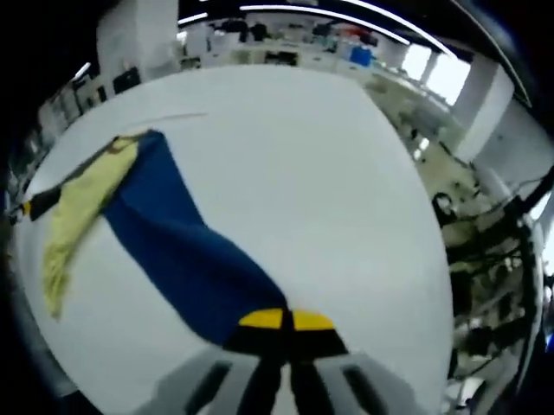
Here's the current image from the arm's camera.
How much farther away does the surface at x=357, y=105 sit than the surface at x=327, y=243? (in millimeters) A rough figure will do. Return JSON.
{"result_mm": 231}
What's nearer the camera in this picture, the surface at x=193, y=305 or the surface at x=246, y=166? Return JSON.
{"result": "surface at x=193, y=305"}
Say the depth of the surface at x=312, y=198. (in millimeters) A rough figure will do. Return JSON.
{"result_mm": 216}
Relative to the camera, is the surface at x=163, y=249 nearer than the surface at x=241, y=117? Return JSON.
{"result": true}
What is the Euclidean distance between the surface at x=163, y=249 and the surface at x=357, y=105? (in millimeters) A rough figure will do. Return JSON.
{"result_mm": 573}
